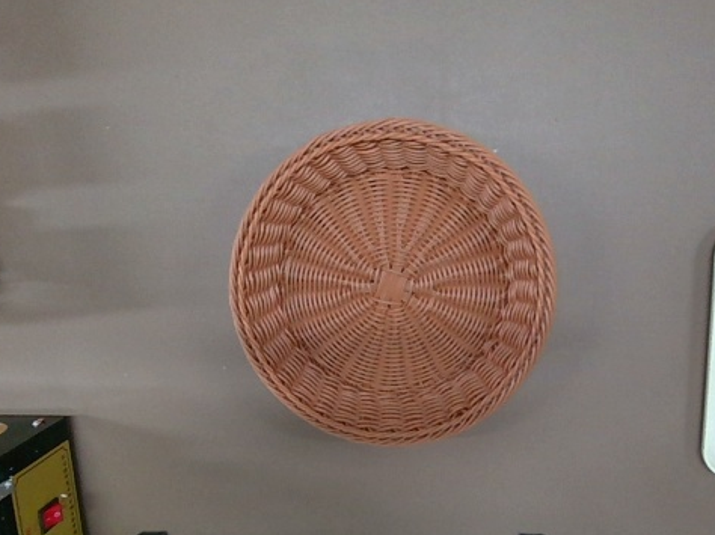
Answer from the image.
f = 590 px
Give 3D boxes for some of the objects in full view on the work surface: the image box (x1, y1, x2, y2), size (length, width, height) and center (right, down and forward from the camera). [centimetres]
round woven basket: [231, 119, 555, 445]; [28.3, 28.3, 6.0]; [3.3, 2.1, 55.3] cm

